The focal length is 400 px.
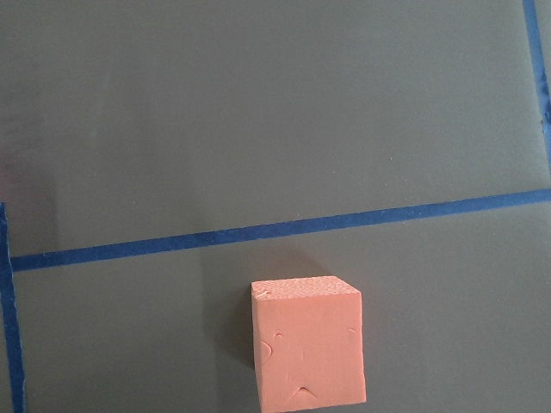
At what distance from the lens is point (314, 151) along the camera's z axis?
0.926 feet

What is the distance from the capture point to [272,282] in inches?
10.48

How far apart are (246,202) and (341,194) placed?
0.067 meters

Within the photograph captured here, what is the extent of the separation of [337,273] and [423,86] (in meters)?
0.150

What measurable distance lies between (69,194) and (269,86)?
15.3 centimetres

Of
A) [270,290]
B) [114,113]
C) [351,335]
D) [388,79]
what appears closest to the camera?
[351,335]

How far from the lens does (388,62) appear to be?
289mm

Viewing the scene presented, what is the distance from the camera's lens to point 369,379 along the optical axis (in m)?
0.283

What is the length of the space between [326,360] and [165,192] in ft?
0.487

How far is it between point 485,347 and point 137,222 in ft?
0.866

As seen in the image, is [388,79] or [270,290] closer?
[270,290]

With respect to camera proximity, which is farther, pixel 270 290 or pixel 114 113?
pixel 114 113

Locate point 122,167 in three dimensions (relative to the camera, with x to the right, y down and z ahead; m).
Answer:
(-0.102, -0.027, 0.267)

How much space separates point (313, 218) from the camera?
0.281m

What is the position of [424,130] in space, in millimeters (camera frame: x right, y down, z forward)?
(108, -57, 291)

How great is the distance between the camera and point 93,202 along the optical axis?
10.41 inches

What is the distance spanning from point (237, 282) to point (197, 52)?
0.527 ft

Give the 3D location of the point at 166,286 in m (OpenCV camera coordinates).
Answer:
(-0.073, 0.052, 0.269)

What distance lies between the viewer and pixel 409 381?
0.286m

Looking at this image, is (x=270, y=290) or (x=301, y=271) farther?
(x=301, y=271)

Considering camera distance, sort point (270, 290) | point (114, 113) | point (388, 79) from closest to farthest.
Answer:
point (270, 290)
point (114, 113)
point (388, 79)

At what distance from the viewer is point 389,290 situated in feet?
0.940

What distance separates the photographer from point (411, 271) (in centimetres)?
28.8
